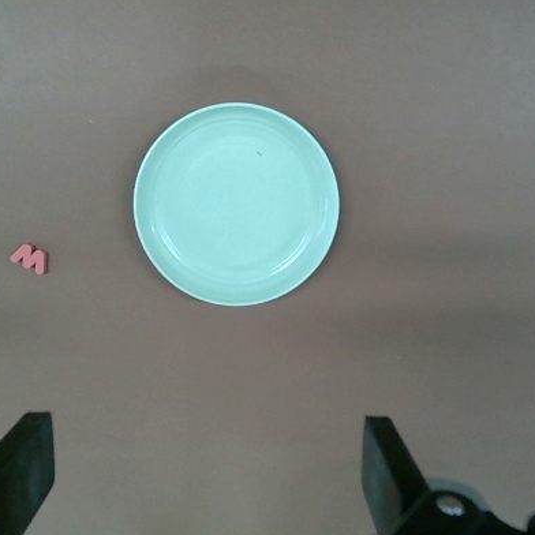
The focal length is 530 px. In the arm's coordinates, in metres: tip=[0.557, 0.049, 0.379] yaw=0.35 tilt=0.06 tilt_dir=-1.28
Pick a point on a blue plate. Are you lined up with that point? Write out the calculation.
Blue plate: at (236, 189)
Spot straight below the gripper: (234, 228)
Offset right in the picture ≈ 0.003 m
Offset up in the picture ≈ 0.039 m
Picture right, in the arm's axes = (cos(yaw), sin(yaw)) = (cos(0.35), sin(0.35)) = (0.939, 0.343)
Picture up, in the arm's axes = (-sin(yaw), cos(yaw)) = (-0.343, 0.939)
Move = offset right · picture right + offset up · picture up = 0.003 · (0.939, 0.343) + 0.039 · (-0.343, 0.939) = (-0.011, 0.038) m
Target = tip + move = (0.557, 0.049) + (-0.011, 0.038) = (0.546, 0.087) m
Distance to move = √((-0.011)² + 0.038²) = 0.040 m
Lined up (within 0.02 m)? 0.040 ≥ 0.02, so no
